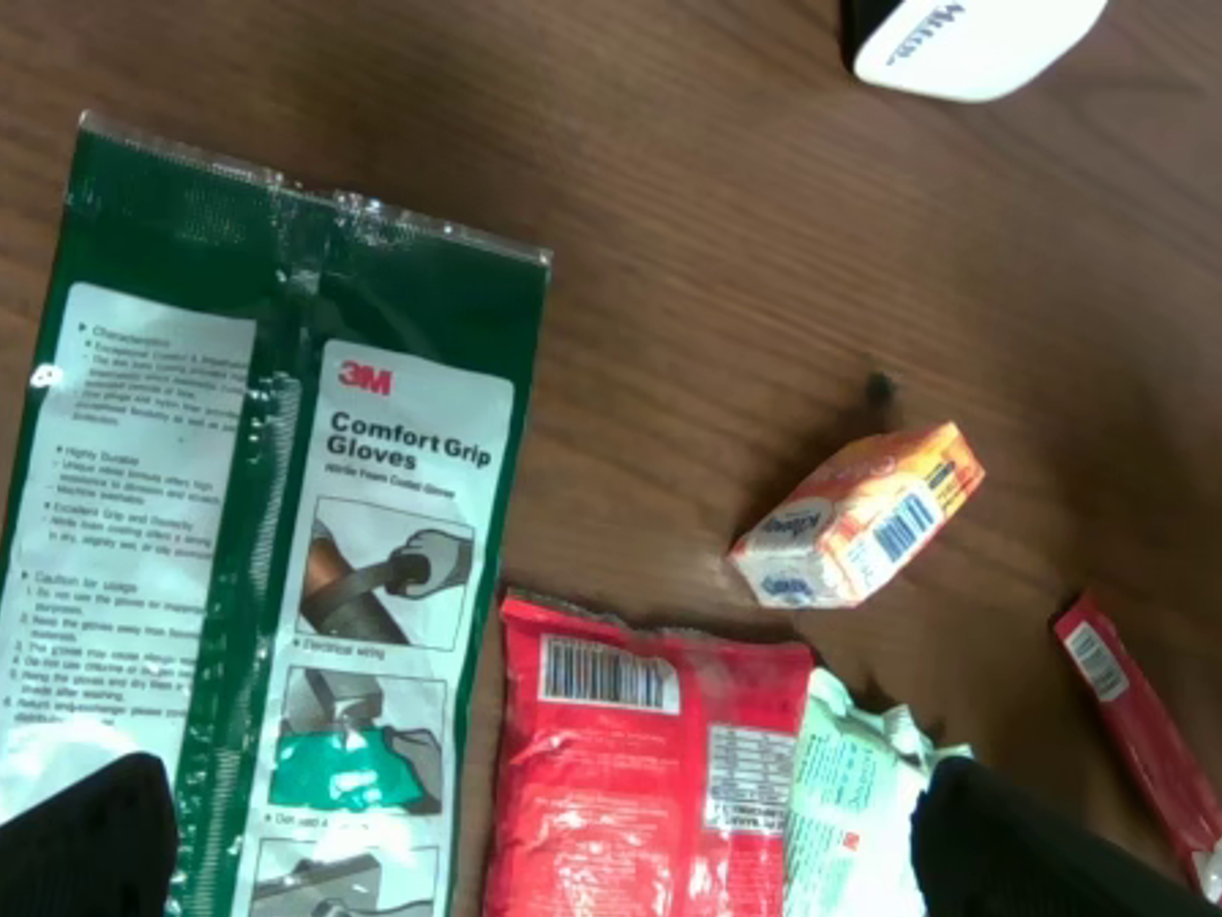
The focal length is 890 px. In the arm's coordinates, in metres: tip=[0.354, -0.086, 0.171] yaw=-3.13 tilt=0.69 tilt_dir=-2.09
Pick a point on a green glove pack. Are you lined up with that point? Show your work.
Green glove pack: at (263, 549)
Going straight down, the gripper lands at: (301, 683)
Offset right in the picture ≈ -0.012 m
Offset up in the picture ≈ 0.036 m
Picture right, in the arm's axes = (cos(yaw), sin(yaw)) = (cos(-3.13), sin(-3.13)) = (-1.000, -0.012)
Picture up, in the arm's axes = (-sin(yaw), cos(yaw)) = (0.012, -1.000)
Move = offset right * picture right + offset up * picture up = -0.012 * (-1.000, -0.012) + 0.036 * (0.012, -1.000) = (0.012, -0.036) m
Goal = tip + move = (0.354, -0.086) + (0.012, -0.036) = (0.366, -0.122) m
Length of the move = sqrt(0.012^2 + (-0.036)^2) = 0.038 m
Lined up (within 0.02 m)? 0.038 >= 0.02, so no
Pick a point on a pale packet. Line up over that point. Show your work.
Pale packet: at (846, 822)
Going straight down, the gripper lands at: (301, 683)
Offset right in the picture ≈ 0.177 m
Offset up in the picture ≈ -0.050 m
Picture right, in the arm's axes = (cos(yaw), sin(yaw)) = (cos(-3.13), sin(-3.13)) = (-1.000, -0.012)
Picture up, in the arm's axes = (-sin(yaw), cos(yaw)) = (0.012, -1.000)
Move = offset right * picture right + offset up * picture up = 0.177 * (-1.000, -0.012) + (-0.050) * (0.012, -1.000) = (-0.178, 0.048) m
Goal = tip + move = (0.354, -0.086) + (-0.178, 0.048) = (0.176, -0.038) m
Length of the move = sqrt((-0.178)^2 + 0.048^2) = 0.184 m
Lined up already (within 0.02 m)? 0.184 >= 0.02, so no
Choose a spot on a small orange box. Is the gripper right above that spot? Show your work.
Small orange box: at (860, 514)
Going straight down, the gripper lands at: (301, 683)
Offset right in the picture ≈ 0.163 m
Offset up in the picture ≈ 0.050 m
Picture right, in the arm's axes = (cos(yaw), sin(yaw)) = (cos(-3.13), sin(-3.13)) = (-1.000, -0.012)
Picture up, in the arm's axes = (-sin(yaw), cos(yaw)) = (0.012, -1.000)
Move = offset right * picture right + offset up * picture up = 0.163 * (-1.000, -0.012) + 0.050 * (0.012, -1.000) = (-0.162, -0.052) m
Goal = tip + move = (0.354, -0.086) + (-0.162, -0.052) = (0.192, -0.138) m
Length of the move = sqrt((-0.162)^2 + (-0.052)^2) = 0.170 m
Lined up (within 0.02 m)? 0.170 >= 0.02, so no
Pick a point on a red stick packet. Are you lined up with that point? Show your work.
Red stick packet: at (1146, 751)
Going straight down, the gripper lands at: (301, 683)
Offset right in the picture ≈ 0.349 m
Offset up in the picture ≈ -0.038 m
Picture right, in the arm's axes = (cos(yaw), sin(yaw)) = (cos(-3.13), sin(-3.13)) = (-1.000, -0.012)
Picture up, in the arm's axes = (-sin(yaw), cos(yaw)) = (0.012, -1.000)
Move = offset right * picture right + offset up * picture up = 0.349 * (-1.000, -0.012) + (-0.038) * (0.012, -1.000) = (-0.349, 0.034) m
Goal = tip + move = (0.354, -0.086) + (-0.349, 0.034) = (0.005, -0.052) m
Length of the move = sqrt((-0.349)^2 + 0.034^2) = 0.351 m
Lined up (within 0.02 m)? 0.351 >= 0.02, so no
